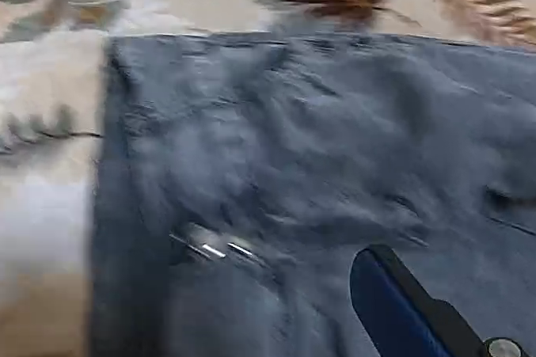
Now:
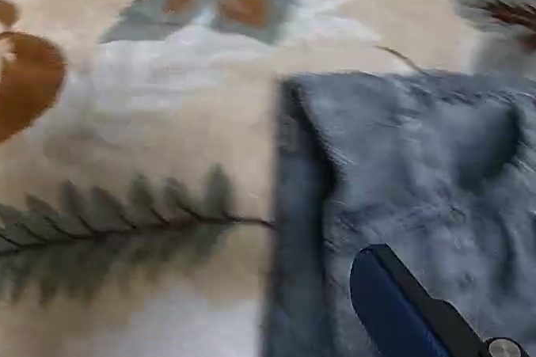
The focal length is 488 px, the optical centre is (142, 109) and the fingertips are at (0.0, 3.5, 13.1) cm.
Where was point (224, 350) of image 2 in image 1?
[65, 214]
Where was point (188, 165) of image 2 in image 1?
[44, 106]
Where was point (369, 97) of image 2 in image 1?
[165, 47]
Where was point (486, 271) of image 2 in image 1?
[254, 136]
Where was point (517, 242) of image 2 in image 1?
[280, 113]
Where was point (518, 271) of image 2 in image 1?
[283, 132]
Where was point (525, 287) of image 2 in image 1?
[291, 143]
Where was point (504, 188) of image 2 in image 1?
[264, 82]
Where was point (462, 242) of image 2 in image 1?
[231, 118]
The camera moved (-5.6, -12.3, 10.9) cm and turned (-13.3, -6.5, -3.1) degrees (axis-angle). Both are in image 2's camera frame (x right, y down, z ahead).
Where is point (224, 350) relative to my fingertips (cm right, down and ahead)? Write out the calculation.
In image 1: (65, 214)
Lens distortion: too large to triangulate
Estimated depth ≈ 21.2 cm
Right of the camera ≈ 3.9 cm
Down from the camera ≈ 11.6 cm
From the fingertips = (right, down, depth) − fingertips = (3.9, 11.6, 21.2) − (0.0, 3.5, 13.1) = (3.9, 8.1, 8.1) cm
Between the fingers? no
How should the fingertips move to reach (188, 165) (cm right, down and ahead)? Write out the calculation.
In image 1: (44, 106)
Lens distortion: small
With the camera's turn undone = (44, 106) rotated by (13.3, 6.5, 3.1) degrees = (102, -13)
Parallax in y = -13 − 165 = -178 px
Pixels from centre = -13 − 109 = -122 px
Depth = (focal length × move down − pixels from centre × move ahead) ÷ parallax = (488 × (-12.3) − (-122) × 10.9) ÷ (-178) = (-6002.4 − (-1329.8)) ÷ (-178) = -4672.6 ÷ (-178) = 26.3 cm
Right of the camera = (x − centre x) × depth ÷ focal length = (188 − 142) × 26.3 ÷ 488 = 2.5 cm
Down from the camera = (y − centre y) × depth ÷ focal length = (165 − 109) × 26.3 ÷ 488 = 3.0 cm
From the fingertips = (right, down, depth) − fingertips = (2.5, 3.0, 26.3) − (0.0, 3.5, 13.1) = (2.5, -0.5, 13.2) cm
Between the fingers? no
